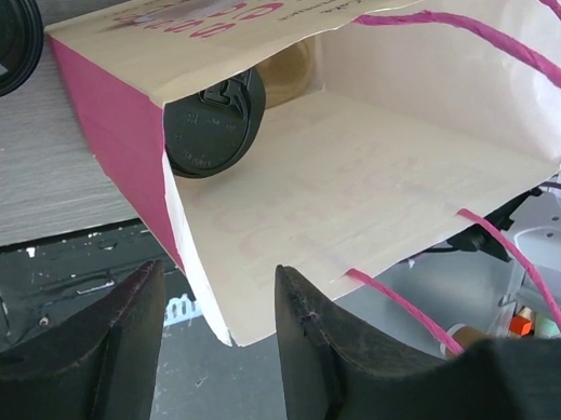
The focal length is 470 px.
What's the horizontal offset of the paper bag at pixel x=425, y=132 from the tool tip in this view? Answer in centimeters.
Right 14 centimeters
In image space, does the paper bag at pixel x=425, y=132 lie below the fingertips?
No
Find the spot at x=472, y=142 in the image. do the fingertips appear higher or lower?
Lower
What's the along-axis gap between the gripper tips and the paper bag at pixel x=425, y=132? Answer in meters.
0.16 meters
